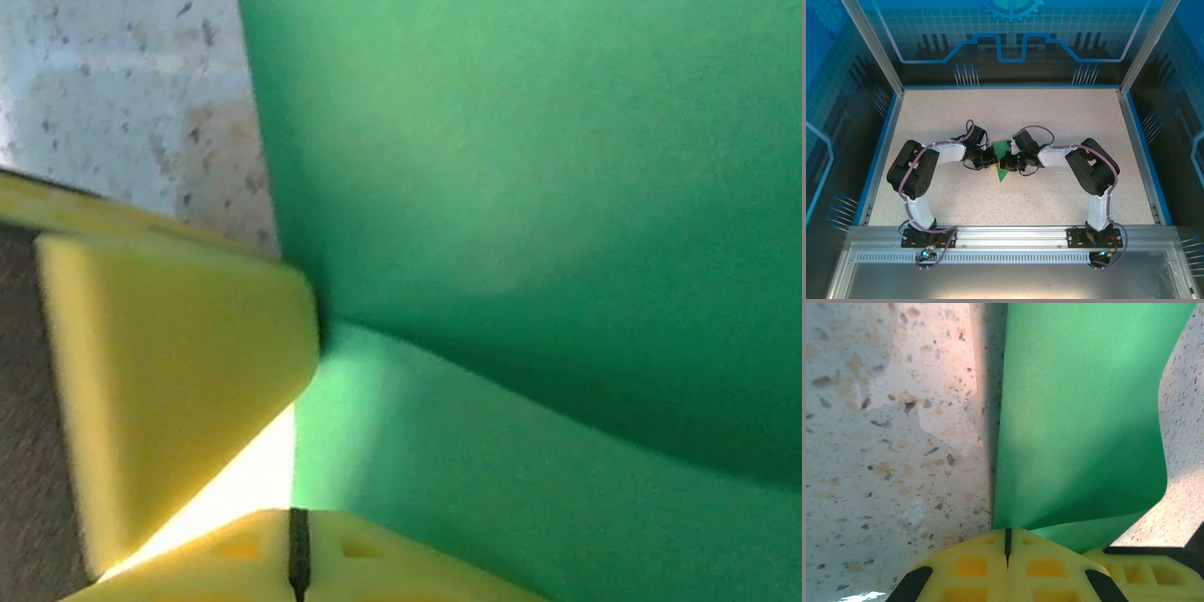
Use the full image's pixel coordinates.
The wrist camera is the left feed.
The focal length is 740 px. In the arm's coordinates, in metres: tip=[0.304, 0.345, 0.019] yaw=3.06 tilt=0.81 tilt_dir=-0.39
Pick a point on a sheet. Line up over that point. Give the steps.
Sheet: at (589, 102)
Spot straight below the gripper: (362, 515)
Error right in the picture ≈ 0.028 m
Error up in the picture ≈ 0.054 m
Picture right, in the arm's axes = (cos(yaw), sin(yaw)) = (cos(3.06), sin(3.06)) = (-0.997, 0.082)
Picture up, in the arm's axes = (-sin(yaw), cos(yaw)) = (-0.082, -0.997)
Move = error right · picture right + error up · picture up = 0.028 · (-0.997, 0.082) + 0.054 · (-0.082, -0.997) = (-0.032, -0.052) m
Target = tip + move = (0.304, 0.345) + (-0.032, -0.052) = (0.272, 0.293) m
Length of the move = √((-0.032)² + (-0.052)²) = 0.061 m
Already lined up (within 0.02 m)? 0.061 ≥ 0.02, so no
